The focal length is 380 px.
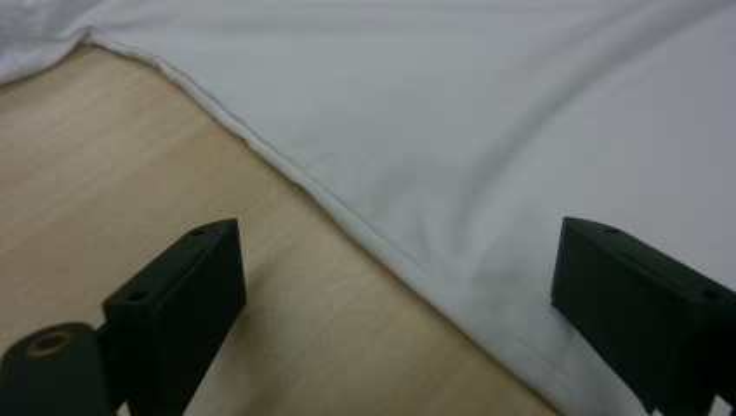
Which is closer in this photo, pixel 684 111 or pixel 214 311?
pixel 214 311

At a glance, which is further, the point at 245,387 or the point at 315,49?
the point at 315,49

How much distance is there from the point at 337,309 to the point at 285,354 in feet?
0.06

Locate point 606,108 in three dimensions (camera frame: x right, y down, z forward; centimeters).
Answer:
(9.8, -4.1, 15.4)

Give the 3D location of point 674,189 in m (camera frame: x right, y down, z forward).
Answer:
(0.109, -0.007, 0.134)

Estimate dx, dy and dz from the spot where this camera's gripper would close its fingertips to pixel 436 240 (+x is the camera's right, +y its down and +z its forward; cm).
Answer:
(1.2, 0.3, 0.8)

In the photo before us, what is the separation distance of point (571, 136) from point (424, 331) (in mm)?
97

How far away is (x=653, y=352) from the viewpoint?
6.6cm

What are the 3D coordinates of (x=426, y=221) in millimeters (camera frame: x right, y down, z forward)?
(19, 4, 125)

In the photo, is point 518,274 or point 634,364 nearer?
point 634,364

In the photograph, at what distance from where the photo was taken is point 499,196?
0.13 m

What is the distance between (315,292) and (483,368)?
52 millimetres

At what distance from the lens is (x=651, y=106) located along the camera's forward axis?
15.5 centimetres

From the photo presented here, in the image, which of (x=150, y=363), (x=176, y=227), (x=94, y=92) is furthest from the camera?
(x=94, y=92)

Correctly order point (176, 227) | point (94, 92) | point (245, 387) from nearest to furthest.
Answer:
point (245, 387) < point (176, 227) < point (94, 92)

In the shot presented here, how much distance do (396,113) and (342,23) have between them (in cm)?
6.1

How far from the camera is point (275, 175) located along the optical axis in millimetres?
133

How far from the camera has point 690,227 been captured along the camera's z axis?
0.413ft

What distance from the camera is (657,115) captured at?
153 millimetres

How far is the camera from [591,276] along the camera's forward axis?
0.08 metres

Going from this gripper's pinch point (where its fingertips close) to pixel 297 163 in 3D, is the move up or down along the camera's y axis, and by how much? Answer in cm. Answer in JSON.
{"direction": "up", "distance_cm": 2.3}

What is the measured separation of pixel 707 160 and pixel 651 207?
3.7 centimetres

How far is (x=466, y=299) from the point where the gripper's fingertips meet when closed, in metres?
0.03

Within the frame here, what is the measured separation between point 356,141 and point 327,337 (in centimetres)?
7.1

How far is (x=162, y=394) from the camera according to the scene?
0.06 metres

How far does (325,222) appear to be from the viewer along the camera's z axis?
0.411 ft

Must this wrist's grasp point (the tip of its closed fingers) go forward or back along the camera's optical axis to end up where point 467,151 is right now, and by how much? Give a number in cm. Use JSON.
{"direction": "forward", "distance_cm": 2.6}
